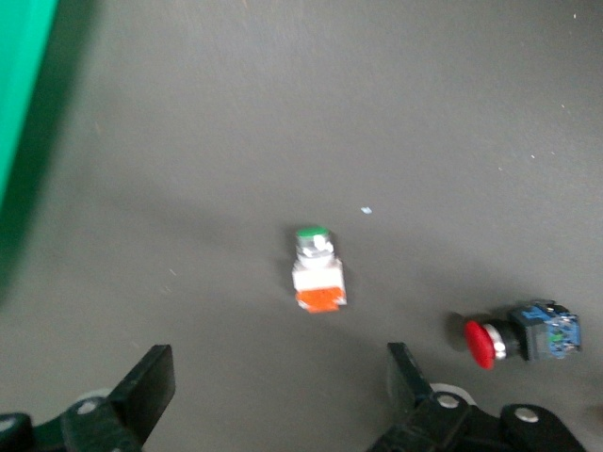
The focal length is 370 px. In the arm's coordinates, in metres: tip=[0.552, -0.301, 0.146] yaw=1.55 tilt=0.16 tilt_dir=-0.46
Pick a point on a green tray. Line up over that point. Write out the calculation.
Green tray: pixel (24, 60)
Spot straight below the gripper: (301, 273)
Offset right in the picture: about -0.188 m
Offset up in the picture: about 0.158 m
Picture right, in the arm's axes = (cos(yaw), sin(yaw)) = (cos(1.55), sin(1.55)) = (0.021, 1.000)
Picture up, in the arm's axes = (-sin(yaw), cos(yaw)) = (-1.000, 0.021)
Move = offset right * picture right + offset up * picture up = -0.188 * (0.021, 1.000) + 0.158 * (-1.000, 0.021) = (-0.162, -0.185) m
New position = tip + move = (0.552, -0.301) + (-0.162, -0.185) = (0.390, -0.486) m
Length of the move = sqrt((-0.162)^2 + (-0.185)^2) = 0.246 m
Already lined up (within 0.02 m)? 0.246 >= 0.02, so no
